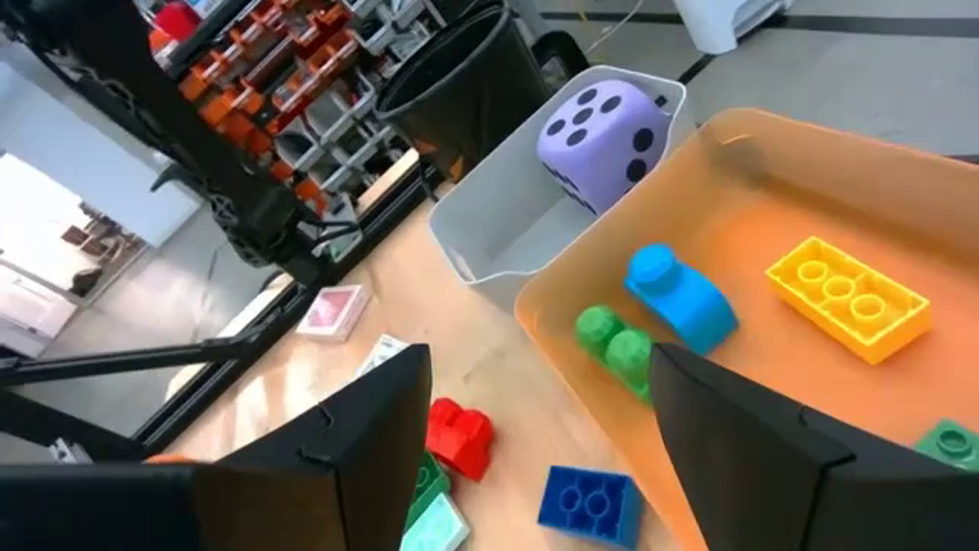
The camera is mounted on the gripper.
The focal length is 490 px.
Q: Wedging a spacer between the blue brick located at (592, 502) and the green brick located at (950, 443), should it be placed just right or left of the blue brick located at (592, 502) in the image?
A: right
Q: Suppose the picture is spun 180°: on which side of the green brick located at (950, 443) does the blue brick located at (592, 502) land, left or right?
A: right
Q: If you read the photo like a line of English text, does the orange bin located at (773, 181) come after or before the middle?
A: after
